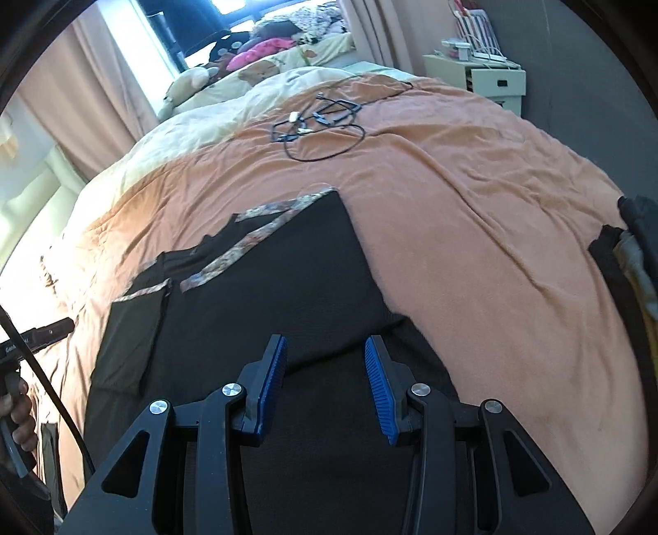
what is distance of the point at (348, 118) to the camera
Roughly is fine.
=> 18 inches.
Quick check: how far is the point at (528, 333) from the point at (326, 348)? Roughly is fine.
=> 7 inches.
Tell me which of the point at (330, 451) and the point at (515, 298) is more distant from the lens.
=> The point at (515, 298).
